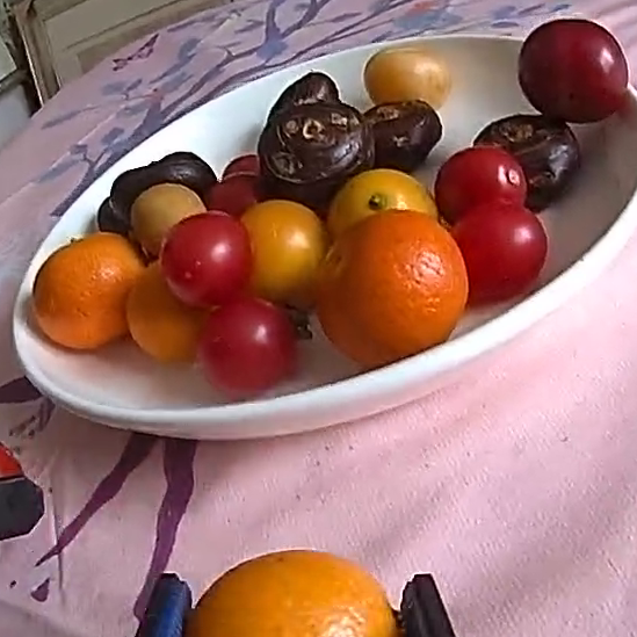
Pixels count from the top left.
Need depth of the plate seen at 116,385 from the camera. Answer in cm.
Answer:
24
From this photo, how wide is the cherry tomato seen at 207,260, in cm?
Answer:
3
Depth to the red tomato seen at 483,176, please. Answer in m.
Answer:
0.22
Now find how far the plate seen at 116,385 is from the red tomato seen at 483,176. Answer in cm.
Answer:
14
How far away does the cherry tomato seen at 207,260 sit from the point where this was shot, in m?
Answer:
0.20
